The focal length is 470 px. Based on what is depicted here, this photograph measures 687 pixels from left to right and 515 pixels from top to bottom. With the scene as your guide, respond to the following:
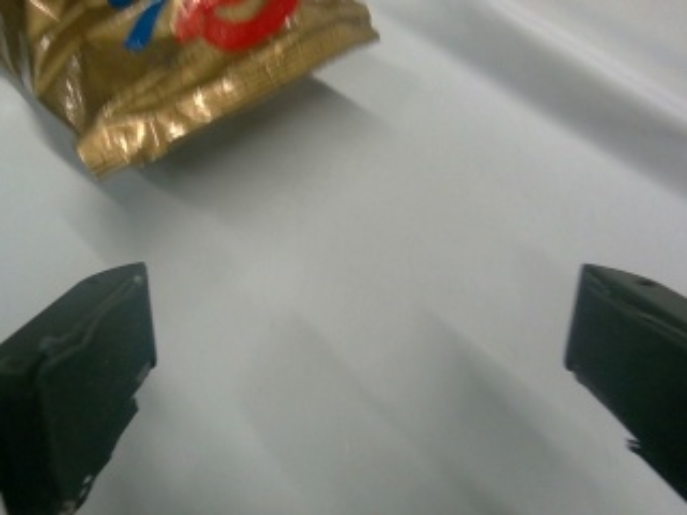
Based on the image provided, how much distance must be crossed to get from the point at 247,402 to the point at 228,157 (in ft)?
0.268

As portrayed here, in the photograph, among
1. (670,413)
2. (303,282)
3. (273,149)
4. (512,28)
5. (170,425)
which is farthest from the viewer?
(512,28)

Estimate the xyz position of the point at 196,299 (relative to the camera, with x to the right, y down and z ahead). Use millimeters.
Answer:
(-43, 12, 134)

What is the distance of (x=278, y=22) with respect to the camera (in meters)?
0.131

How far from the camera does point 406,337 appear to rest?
0.432 feet

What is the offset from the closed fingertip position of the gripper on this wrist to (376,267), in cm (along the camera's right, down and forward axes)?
(0.7, -0.4, 2.8)

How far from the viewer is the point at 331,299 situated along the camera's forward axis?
13.6 cm

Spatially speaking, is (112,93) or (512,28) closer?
(112,93)

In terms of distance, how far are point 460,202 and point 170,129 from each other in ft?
0.299

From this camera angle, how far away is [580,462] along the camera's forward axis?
0.392 feet

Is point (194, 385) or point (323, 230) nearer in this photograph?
point (194, 385)

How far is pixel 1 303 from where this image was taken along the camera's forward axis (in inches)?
5.11

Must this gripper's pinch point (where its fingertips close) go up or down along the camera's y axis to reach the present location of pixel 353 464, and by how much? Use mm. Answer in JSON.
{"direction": "down", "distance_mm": 45}

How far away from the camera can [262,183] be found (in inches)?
6.02

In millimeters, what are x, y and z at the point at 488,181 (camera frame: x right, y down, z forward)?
(48, -25, 158)

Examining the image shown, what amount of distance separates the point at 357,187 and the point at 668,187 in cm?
10.4

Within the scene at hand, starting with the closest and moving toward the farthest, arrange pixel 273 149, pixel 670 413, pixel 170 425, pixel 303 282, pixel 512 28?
pixel 670 413, pixel 170 425, pixel 303 282, pixel 273 149, pixel 512 28

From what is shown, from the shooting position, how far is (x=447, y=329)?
0.133 metres

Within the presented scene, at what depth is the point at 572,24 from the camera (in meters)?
0.196

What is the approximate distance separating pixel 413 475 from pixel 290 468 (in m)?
0.030

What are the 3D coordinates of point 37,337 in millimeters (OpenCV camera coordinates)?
(-42, 11, 62)

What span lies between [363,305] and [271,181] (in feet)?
0.172

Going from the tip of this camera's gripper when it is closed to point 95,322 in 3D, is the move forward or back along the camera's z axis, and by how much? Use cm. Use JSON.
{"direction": "back", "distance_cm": 4.5}

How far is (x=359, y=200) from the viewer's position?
15.2 centimetres

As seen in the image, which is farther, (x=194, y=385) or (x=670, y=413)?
(x=194, y=385)

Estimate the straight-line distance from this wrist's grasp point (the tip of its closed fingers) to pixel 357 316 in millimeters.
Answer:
23

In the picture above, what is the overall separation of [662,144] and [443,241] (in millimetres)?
91
